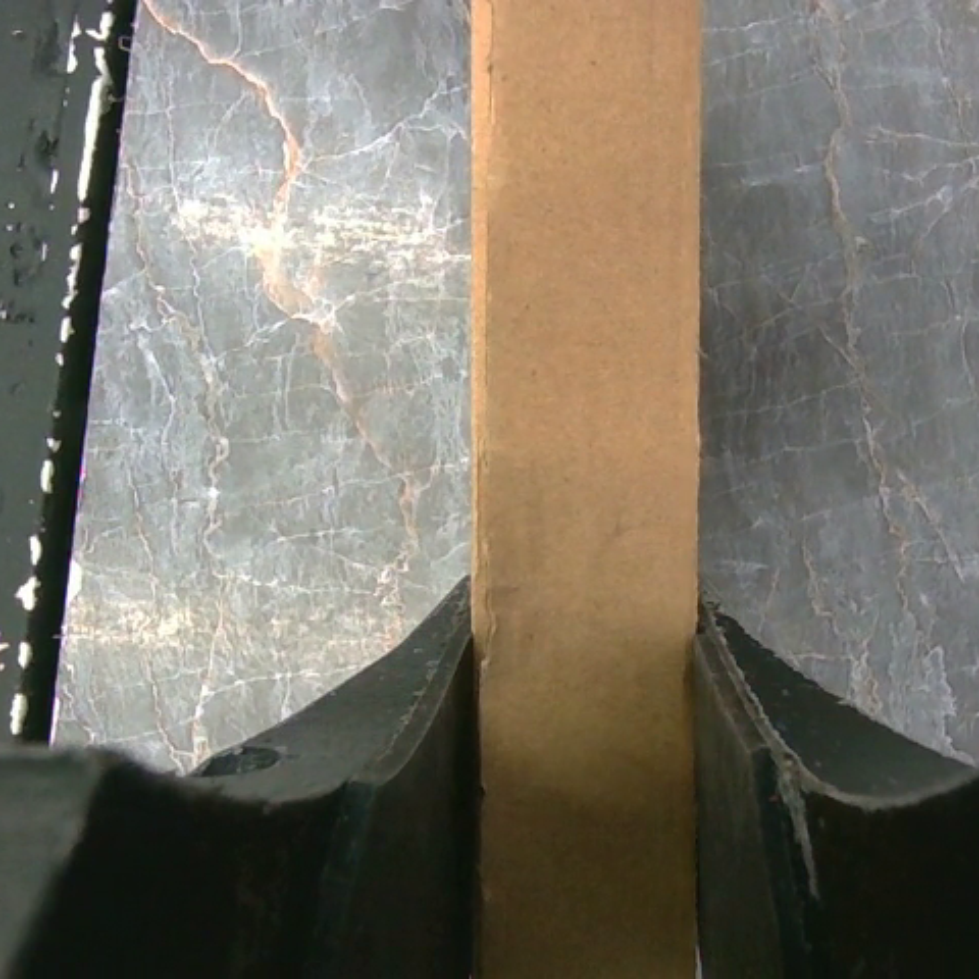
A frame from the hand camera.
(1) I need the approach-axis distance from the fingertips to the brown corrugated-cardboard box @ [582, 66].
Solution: 2.7 cm
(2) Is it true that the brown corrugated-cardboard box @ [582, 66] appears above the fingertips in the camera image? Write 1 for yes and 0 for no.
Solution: 1
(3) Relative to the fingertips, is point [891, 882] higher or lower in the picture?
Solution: lower
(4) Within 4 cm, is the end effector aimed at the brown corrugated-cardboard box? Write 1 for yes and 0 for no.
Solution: 0
